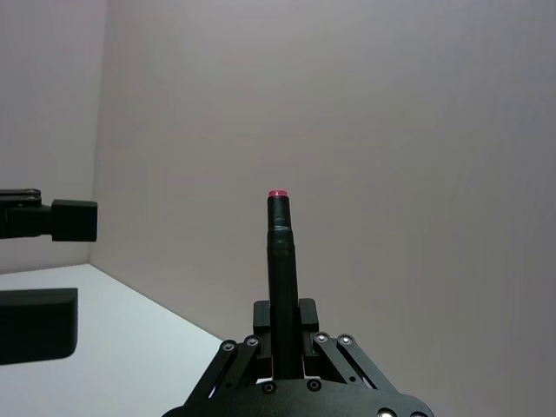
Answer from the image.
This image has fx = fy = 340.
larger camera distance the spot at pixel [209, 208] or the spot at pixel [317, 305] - the spot at pixel [209, 208]
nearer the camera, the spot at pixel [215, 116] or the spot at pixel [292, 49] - the spot at pixel [292, 49]
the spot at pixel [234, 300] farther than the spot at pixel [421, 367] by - 6.9in
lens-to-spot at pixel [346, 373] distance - 4.6in
